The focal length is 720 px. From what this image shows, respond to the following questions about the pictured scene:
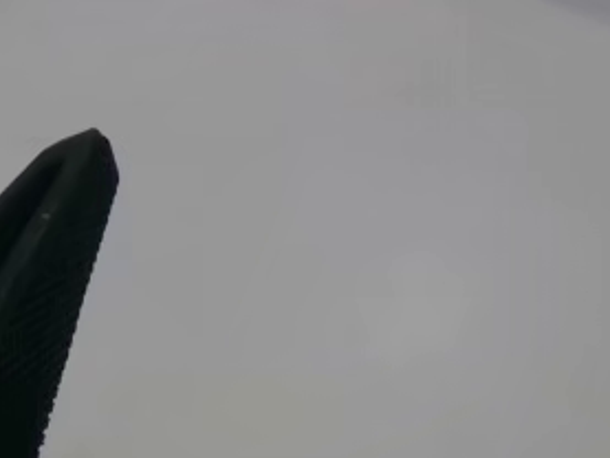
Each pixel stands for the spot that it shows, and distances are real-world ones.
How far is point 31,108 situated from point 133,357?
0.498 ft

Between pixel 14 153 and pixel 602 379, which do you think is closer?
pixel 602 379

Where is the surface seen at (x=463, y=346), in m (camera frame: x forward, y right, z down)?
(0.267, 0.059, 0.044)

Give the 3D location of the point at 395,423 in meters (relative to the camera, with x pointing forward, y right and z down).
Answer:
(0.245, 0.031, 0.066)

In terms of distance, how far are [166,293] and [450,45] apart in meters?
0.23

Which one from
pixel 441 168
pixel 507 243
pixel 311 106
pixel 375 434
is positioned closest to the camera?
pixel 375 434

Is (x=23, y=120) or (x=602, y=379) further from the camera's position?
(x=23, y=120)

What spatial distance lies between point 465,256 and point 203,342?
11.2 cm

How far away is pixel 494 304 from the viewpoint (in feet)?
0.92

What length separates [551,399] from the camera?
25.4 cm

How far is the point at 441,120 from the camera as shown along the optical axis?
0.35 m

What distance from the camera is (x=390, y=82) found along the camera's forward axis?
1.228 ft

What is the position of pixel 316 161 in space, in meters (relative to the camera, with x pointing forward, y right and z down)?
(0.330, 0.006, -0.031)

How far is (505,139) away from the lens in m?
0.35

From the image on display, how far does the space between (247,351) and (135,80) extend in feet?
0.56

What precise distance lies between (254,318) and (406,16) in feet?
0.76

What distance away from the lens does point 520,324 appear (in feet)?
0.90

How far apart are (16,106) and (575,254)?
0.27 m

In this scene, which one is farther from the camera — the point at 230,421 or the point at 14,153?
the point at 14,153

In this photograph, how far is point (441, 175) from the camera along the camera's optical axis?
1.078 ft

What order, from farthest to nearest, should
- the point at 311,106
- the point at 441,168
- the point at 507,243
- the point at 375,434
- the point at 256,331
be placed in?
the point at 311,106, the point at 441,168, the point at 507,243, the point at 256,331, the point at 375,434

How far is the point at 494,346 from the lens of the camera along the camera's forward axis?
0.27 meters

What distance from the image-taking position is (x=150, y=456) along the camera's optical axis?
0.23 metres
